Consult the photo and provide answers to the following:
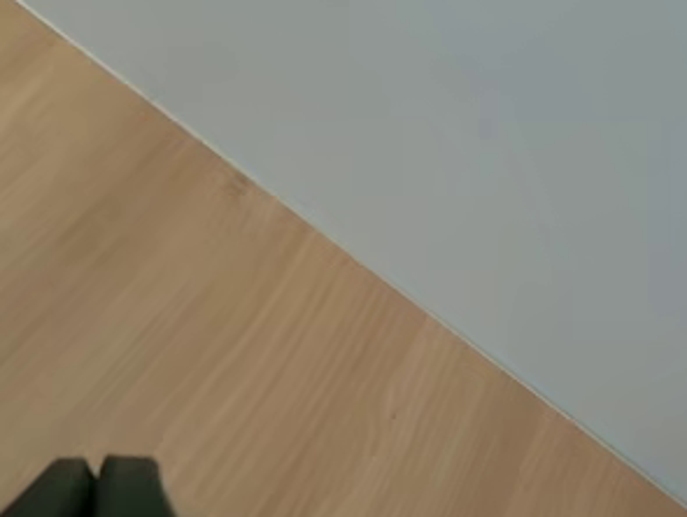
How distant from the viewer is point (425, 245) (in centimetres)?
49.1

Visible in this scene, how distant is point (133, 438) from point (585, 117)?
0.800 ft

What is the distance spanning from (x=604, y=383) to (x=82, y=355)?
268mm

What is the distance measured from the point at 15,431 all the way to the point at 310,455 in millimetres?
143

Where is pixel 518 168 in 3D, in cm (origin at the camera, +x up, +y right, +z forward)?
(4.1, 7.9, 43.3)

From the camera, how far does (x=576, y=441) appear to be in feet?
1.72

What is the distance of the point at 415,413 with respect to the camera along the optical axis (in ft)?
1.60

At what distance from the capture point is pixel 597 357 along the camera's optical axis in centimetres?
48.4

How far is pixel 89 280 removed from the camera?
17.35 inches

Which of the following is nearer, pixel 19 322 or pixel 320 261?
pixel 19 322

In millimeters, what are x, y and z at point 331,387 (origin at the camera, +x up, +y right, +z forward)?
(-67, -7, 473)

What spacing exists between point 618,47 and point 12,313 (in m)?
0.29

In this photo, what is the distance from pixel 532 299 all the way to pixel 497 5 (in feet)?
0.52

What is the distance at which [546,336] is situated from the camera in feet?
1.61

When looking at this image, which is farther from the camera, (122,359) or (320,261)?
(320,261)

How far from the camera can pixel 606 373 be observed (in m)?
0.49

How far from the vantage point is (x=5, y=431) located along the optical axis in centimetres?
38.3

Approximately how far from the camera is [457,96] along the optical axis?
0.42 metres

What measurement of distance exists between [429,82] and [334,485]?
197 millimetres

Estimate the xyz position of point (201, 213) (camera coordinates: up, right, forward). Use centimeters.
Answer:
(2.5, -7.8, 49.3)
